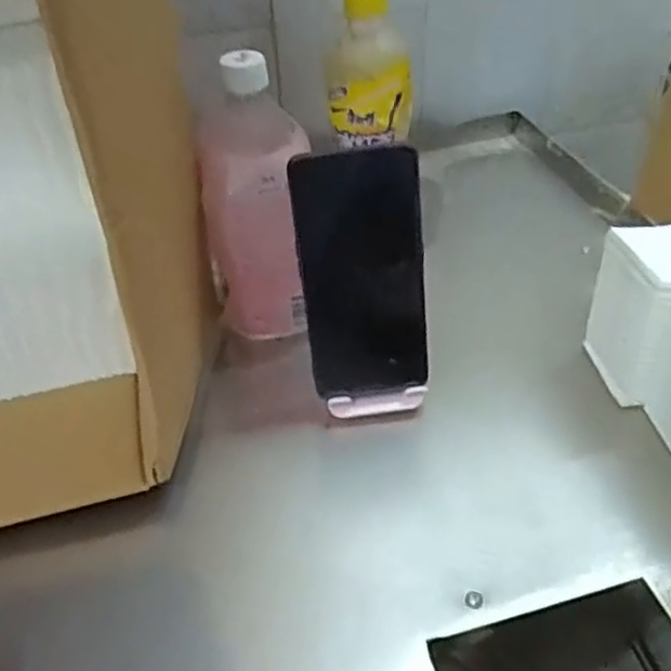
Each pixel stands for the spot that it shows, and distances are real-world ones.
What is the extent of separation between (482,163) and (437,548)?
1.318 feet

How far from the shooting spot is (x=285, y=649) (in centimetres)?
46.2

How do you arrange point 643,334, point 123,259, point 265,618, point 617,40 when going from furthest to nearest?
point 617,40, point 265,618, point 643,334, point 123,259

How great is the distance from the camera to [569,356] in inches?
19.66

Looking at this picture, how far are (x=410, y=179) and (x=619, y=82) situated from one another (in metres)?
0.491

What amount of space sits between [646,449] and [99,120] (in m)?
0.371

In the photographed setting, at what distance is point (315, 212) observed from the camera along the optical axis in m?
0.403

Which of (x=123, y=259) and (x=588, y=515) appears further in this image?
(x=588, y=515)

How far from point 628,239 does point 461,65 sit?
39.7 cm

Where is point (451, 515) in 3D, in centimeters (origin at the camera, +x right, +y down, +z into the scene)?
(7.9, 12.3, 46.4)

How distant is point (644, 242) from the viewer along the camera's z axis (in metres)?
0.421

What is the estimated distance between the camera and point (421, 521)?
0.468 meters

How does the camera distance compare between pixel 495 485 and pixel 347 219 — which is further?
pixel 495 485

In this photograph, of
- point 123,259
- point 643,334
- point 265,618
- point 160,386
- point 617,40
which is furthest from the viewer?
point 617,40

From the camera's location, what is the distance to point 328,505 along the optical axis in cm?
47.5

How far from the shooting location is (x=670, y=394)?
41.6 cm

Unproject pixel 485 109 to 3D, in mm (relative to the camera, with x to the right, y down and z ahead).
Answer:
(169, -254, 765)

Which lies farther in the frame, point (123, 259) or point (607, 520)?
point (607, 520)

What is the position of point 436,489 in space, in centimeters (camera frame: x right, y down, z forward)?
(7.0, 10.6, 47.0)

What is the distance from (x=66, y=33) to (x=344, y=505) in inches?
13.24

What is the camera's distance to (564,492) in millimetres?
443

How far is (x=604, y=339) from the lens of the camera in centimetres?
47.3

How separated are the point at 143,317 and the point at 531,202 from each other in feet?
1.354
